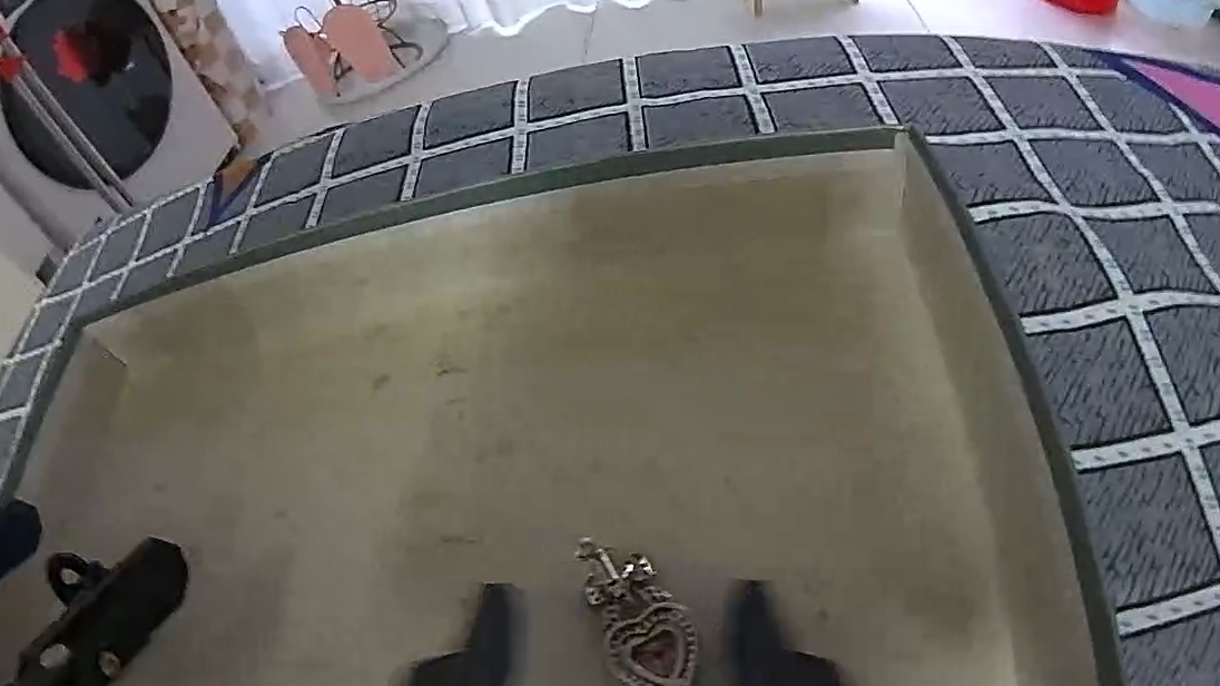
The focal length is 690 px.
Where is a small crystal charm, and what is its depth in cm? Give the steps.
Pixel: (651, 638)
Endpoints: (604, 628), (676, 602)
Apparent span = √((676 - 604)² + (628 - 602)²) = 77 px
Real span ≈ 1.5 cm
Depth = focal length × real span / apparent span = 690 × 1.5 / 77 = 13.4 cm
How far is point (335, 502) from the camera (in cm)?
16.5
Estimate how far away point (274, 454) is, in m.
0.178
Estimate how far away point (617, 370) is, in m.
0.167
